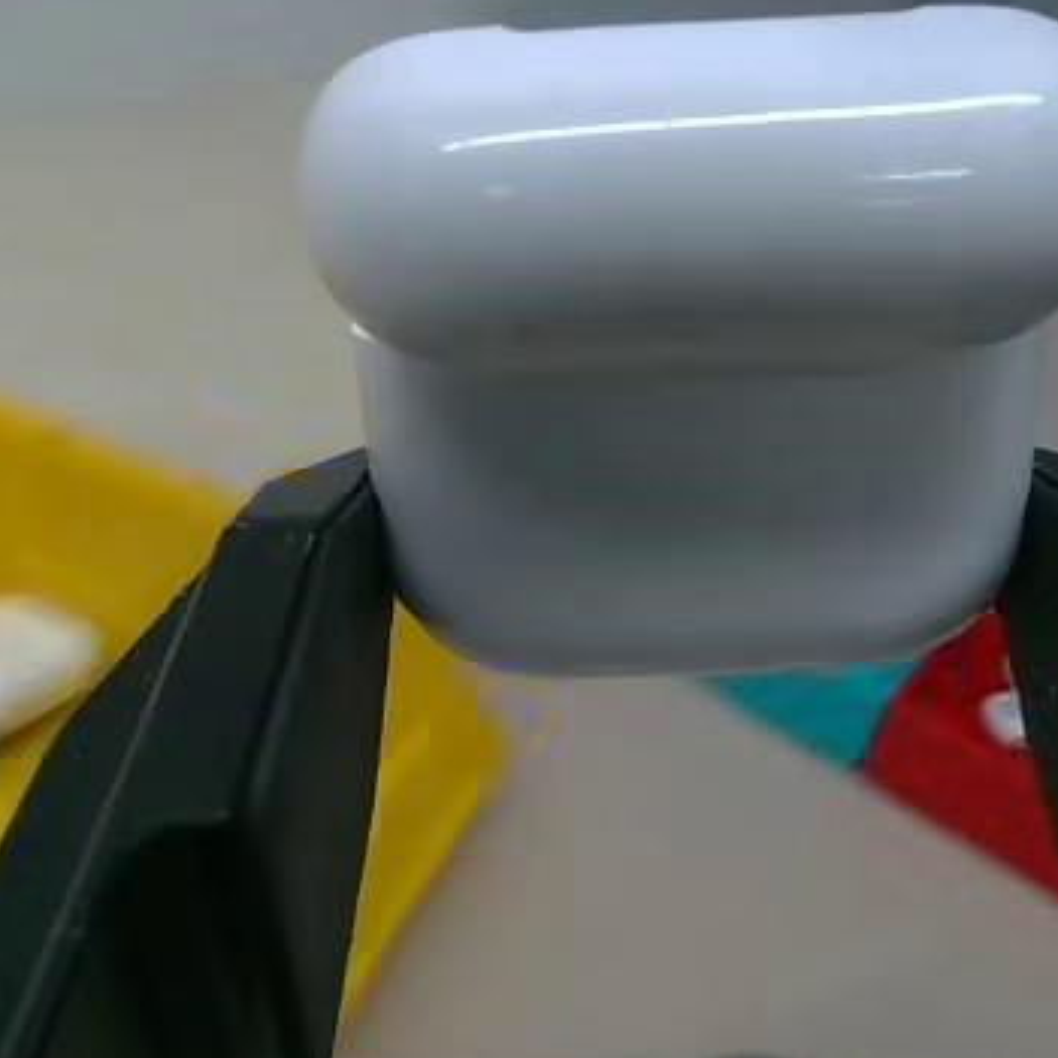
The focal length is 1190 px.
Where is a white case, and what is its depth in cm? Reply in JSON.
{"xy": [711, 331], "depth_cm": 7.2}
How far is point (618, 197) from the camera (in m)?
0.068
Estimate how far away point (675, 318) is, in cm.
7.1
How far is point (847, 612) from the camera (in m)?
0.088
